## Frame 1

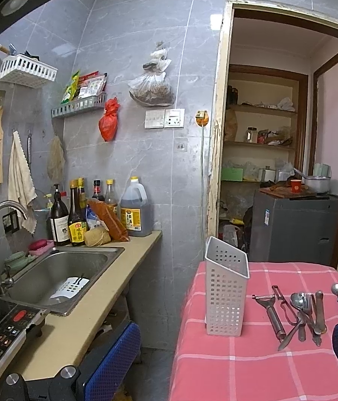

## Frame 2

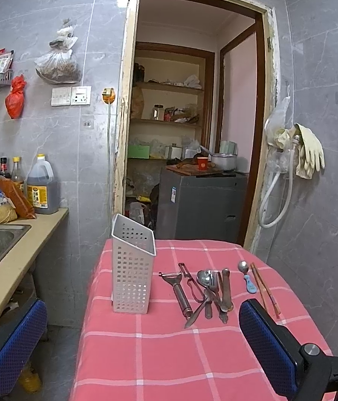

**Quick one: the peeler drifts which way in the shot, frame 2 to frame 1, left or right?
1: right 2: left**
1

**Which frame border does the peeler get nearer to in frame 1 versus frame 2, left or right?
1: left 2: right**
2

